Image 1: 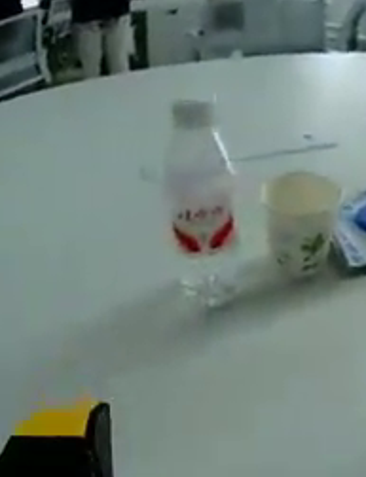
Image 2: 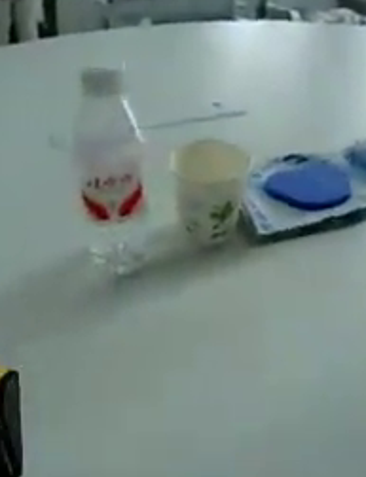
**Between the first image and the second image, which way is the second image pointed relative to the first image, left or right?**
right

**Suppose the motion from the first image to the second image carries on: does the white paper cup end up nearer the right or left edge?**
left

